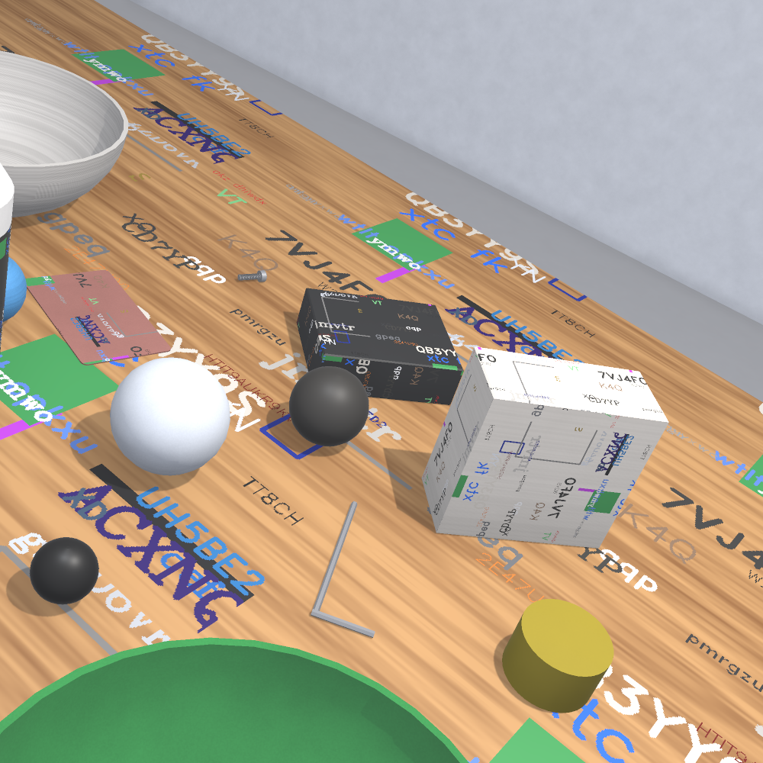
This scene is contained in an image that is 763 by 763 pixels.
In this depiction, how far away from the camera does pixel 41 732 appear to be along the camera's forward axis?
1.101 ft

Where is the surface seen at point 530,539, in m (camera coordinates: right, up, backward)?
(0.078, -0.082, -0.544)

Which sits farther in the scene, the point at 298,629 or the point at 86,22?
the point at 86,22

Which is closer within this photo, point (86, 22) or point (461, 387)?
point (461, 387)

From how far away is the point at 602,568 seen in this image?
545 mm

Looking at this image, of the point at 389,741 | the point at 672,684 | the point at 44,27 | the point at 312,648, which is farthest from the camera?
the point at 44,27

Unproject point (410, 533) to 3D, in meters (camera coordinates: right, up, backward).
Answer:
(0.015, -0.077, -0.525)

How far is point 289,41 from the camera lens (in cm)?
352.6

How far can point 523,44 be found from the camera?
311.8 cm

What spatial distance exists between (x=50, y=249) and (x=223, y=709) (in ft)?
1.199

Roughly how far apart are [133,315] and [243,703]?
0.295 m

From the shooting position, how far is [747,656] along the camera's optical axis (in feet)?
1.712

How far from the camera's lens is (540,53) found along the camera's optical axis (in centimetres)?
310.1

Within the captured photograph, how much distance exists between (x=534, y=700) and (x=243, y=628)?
0.430 feet

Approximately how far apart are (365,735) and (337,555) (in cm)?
12.9

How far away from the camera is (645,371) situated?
72.9 cm

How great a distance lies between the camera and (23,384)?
0.534 meters
